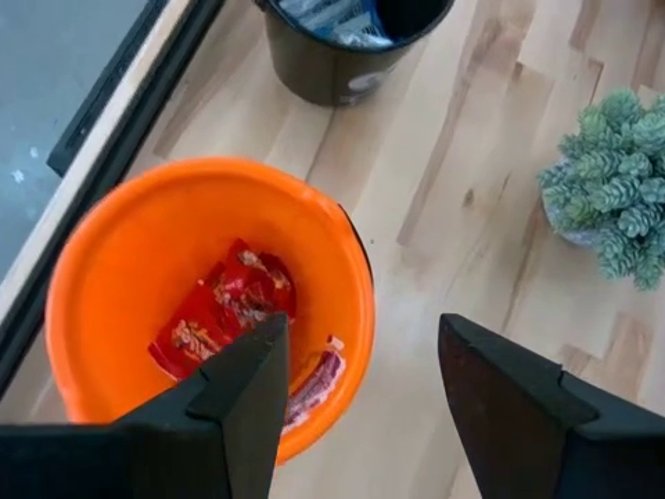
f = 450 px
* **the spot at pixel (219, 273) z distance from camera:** 0.326 metres
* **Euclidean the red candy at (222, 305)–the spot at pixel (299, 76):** 0.190 metres
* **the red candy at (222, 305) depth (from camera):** 0.316 metres
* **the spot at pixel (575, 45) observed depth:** 0.461 metres
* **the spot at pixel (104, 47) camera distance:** 1.218 metres
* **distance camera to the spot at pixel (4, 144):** 1.137 metres
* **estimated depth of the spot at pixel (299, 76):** 0.359 metres
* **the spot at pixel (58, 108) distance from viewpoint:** 1.172 metres
